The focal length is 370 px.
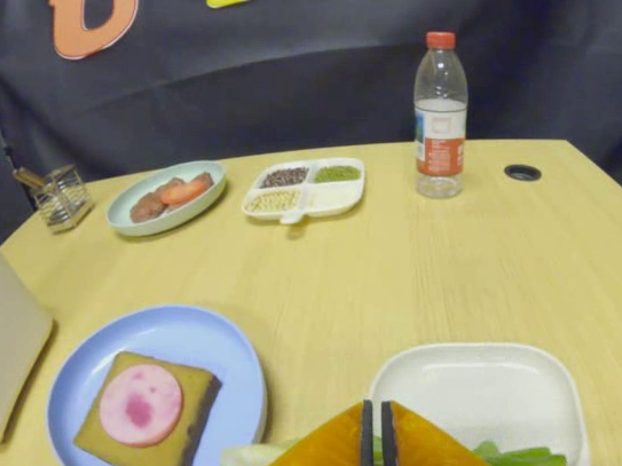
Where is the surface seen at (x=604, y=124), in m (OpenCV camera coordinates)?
(0.666, -0.313, 0.627)

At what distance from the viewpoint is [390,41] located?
0.639 metres

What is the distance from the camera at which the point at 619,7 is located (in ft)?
1.402

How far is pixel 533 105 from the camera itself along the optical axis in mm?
664

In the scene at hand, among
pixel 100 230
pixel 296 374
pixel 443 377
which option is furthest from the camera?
pixel 100 230

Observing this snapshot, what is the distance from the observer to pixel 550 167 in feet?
1.622

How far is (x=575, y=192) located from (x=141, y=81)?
0.902 m

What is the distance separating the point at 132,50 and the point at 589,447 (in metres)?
1.042

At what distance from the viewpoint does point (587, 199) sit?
0.396m

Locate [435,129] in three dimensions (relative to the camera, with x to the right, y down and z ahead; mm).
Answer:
(143, -143, 405)

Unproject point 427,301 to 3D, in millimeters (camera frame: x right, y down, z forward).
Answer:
(100, 69, 305)

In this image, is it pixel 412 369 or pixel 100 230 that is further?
pixel 100 230

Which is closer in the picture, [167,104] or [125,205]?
[125,205]

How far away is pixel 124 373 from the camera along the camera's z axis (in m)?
0.244

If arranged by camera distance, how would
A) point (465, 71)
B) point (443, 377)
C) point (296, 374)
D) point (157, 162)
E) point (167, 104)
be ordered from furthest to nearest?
point (157, 162)
point (167, 104)
point (465, 71)
point (296, 374)
point (443, 377)

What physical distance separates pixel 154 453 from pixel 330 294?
224 millimetres

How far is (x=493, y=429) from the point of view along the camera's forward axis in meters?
0.183

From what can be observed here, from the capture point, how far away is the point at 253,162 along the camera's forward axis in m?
0.686

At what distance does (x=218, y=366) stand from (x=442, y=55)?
0.423 metres

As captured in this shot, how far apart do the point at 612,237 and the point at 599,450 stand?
11.54 inches

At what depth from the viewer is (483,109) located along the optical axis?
0.696 metres

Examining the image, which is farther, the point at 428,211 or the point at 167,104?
the point at 167,104

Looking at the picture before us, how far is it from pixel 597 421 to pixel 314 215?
38.7cm
